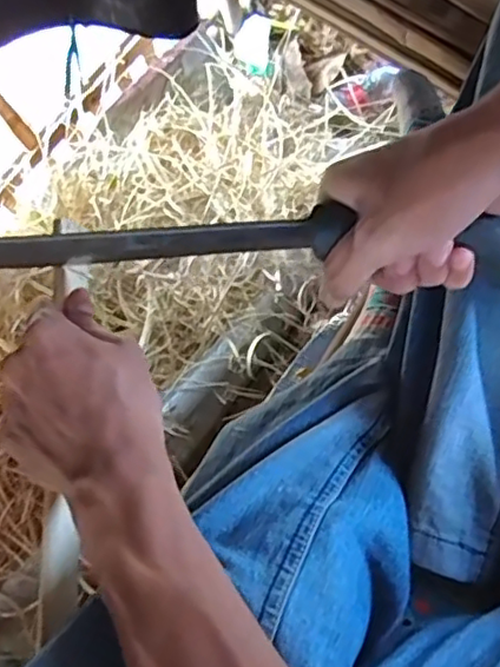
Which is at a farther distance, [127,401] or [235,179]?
[235,179]

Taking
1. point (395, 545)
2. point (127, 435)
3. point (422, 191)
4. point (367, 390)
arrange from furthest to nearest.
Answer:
point (367, 390)
point (395, 545)
point (127, 435)
point (422, 191)

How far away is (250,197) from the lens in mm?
1043

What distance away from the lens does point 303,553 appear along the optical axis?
360mm

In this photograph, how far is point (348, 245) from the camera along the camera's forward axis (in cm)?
33.7

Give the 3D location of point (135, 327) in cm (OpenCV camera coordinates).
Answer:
(-17.7, -1.0, 103.6)

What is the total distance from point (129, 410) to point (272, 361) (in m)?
0.635

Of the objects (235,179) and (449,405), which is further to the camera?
(235,179)

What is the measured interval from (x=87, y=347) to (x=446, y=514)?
236mm

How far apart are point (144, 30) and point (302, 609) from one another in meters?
0.587

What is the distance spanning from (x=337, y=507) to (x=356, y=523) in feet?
0.046

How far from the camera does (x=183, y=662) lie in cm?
28.7

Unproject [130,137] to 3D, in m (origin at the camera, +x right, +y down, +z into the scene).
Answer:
(-0.192, -0.316, 1.076)

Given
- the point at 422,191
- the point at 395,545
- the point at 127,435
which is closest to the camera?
the point at 422,191

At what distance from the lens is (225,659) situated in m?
0.288

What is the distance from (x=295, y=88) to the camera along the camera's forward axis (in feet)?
4.010

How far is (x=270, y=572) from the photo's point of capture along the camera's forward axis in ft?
1.151

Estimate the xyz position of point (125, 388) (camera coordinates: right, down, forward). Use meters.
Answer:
(-0.068, 0.030, 0.372)

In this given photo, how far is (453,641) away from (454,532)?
0.208 ft

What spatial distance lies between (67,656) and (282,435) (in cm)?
17.3

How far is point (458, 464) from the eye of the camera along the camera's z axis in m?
0.405

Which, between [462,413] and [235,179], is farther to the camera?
[235,179]

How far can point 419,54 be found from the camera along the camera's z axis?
561 millimetres
